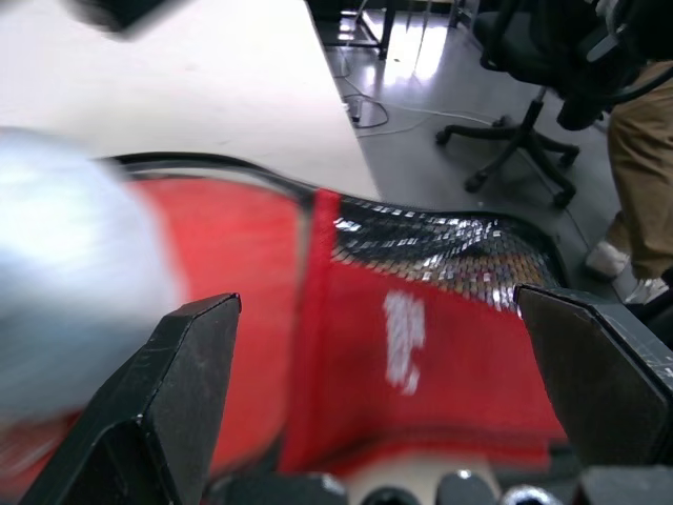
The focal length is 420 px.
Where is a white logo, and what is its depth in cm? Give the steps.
Location: (405, 315)
Endpoints: (387, 344), (423, 342)
Size in the image = sqrt((423 - 387)**2 + (344 - 342)**2) = 36 px
Actual size ~ 1.4 cm
Depth = focal length * actual size / size in the image = 420 * 1.4 / 36 = 16.3 cm
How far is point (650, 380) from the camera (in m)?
0.062
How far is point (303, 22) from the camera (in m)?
0.422
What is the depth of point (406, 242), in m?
0.193
